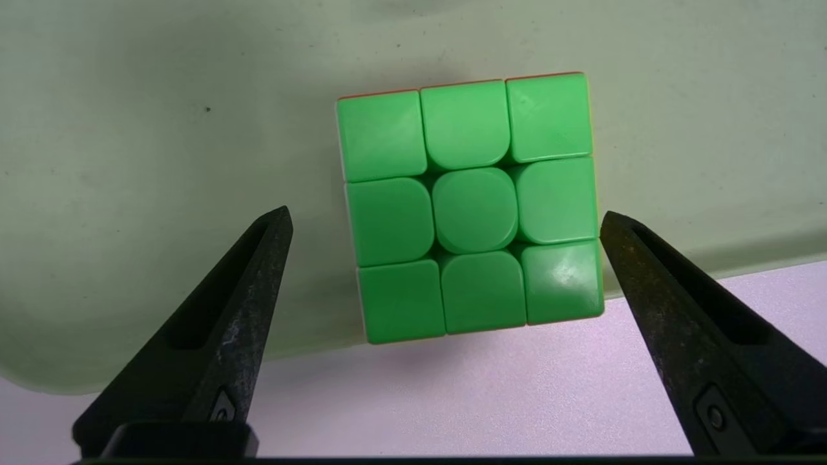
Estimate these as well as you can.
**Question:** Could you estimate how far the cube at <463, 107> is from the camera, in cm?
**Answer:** Depth: 9.4 centimetres.

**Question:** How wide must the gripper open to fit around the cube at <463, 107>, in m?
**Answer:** 0.019 metres, roughly.

